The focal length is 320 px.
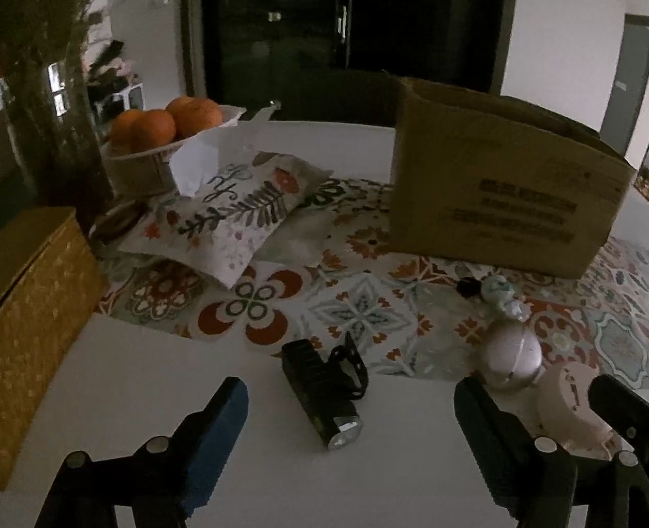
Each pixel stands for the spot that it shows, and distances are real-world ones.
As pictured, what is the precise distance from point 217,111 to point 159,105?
59.93 inches

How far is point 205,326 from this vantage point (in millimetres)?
243

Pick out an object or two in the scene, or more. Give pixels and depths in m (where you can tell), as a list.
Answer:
- woven yellow box (8, 328)
- black bike light (323, 395): 0.170 m
- floral tissue pouch (230, 214): 0.268 m

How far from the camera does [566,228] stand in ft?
0.786

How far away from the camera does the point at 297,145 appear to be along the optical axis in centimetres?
54.7

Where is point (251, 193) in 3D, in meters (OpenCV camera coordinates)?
(-0.069, -0.067, 0.291)

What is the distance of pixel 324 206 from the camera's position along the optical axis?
37.8 cm

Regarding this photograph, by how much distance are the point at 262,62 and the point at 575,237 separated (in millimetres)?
1651

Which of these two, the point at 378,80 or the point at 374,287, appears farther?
the point at 378,80

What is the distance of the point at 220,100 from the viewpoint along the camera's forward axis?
156.6 centimetres

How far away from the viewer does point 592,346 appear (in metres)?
0.212

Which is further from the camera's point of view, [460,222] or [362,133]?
[362,133]

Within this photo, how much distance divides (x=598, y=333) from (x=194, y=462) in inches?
13.51

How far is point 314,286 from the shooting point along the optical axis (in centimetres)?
27.5

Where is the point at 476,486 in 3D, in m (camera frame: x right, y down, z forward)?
(0.091, 0.134, 0.142)

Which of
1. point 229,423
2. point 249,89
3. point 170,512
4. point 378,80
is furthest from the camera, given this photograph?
point 249,89

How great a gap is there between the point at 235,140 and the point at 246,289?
0.143m

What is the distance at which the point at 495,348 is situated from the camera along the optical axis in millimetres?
189
